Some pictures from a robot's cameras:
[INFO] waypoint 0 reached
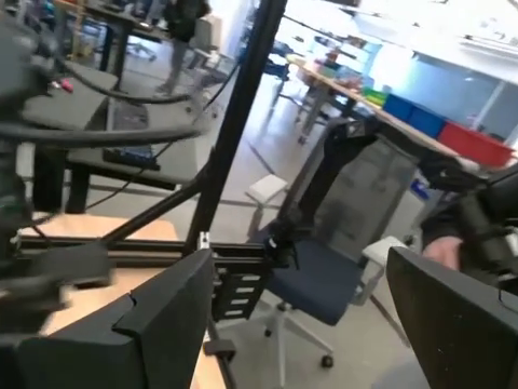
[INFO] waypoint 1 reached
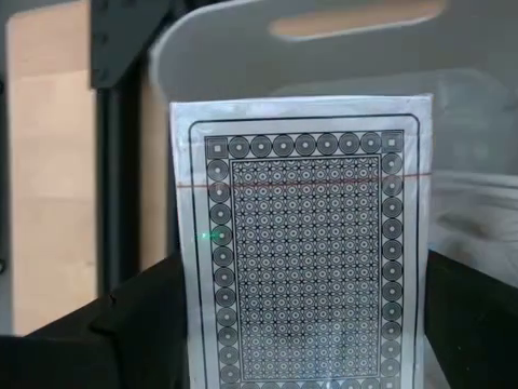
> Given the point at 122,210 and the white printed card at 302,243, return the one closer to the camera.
white printed card at 302,243
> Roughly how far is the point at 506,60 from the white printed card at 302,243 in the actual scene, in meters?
0.13
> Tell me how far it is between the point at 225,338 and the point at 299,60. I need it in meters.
0.12
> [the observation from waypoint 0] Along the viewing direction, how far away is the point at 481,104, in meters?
4.95
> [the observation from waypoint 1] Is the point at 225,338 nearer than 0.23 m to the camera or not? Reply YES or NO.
YES
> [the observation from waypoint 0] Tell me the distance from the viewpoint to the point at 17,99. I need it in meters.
0.18
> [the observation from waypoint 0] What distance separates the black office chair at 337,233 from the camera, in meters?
1.70
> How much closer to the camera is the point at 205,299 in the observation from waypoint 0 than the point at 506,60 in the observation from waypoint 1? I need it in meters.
0.06
